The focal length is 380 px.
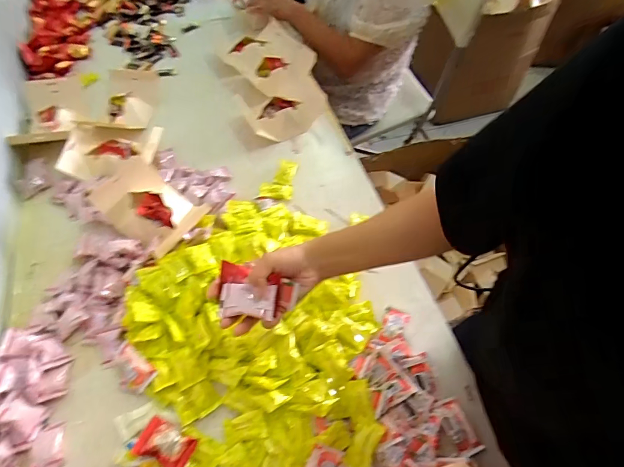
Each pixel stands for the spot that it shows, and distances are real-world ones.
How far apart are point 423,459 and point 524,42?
1.843m

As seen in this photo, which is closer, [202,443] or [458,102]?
[202,443]

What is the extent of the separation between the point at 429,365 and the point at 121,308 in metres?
0.495

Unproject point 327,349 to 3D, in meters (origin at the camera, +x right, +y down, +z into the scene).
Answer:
(0.021, 0.169, 0.539)

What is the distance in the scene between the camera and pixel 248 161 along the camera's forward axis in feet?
2.728

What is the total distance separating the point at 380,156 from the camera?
4.174 ft

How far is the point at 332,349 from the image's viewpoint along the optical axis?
1.768 ft

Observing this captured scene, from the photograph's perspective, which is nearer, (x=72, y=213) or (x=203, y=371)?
(x=203, y=371)

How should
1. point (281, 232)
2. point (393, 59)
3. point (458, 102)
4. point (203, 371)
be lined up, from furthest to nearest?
point (458, 102)
point (393, 59)
point (281, 232)
point (203, 371)

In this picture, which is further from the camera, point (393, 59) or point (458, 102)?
point (458, 102)

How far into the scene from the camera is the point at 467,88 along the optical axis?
177.6 cm

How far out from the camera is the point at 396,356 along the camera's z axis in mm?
548

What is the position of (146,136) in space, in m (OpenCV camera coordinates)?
(-0.372, -0.217, 0.837)

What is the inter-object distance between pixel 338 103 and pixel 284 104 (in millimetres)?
408

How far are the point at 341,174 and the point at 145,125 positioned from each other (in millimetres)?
463

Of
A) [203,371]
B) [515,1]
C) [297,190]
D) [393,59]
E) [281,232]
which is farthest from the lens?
[515,1]

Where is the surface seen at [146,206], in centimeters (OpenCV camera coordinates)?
(-29.9, -4.8, 66.6)

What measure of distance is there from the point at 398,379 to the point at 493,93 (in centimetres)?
175.3

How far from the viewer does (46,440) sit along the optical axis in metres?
0.485

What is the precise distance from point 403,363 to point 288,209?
0.347 meters

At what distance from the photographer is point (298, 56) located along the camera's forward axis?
96.4 cm

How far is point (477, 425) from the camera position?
53.0cm

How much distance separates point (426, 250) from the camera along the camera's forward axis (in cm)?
44.8
